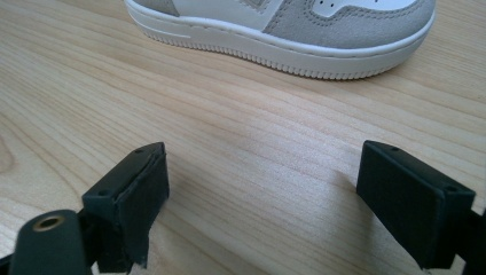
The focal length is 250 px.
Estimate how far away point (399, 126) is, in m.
0.122
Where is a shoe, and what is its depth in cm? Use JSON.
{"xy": [329, 39], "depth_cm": 11.5}
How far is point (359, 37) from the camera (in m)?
0.113
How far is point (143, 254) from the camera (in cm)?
7.0
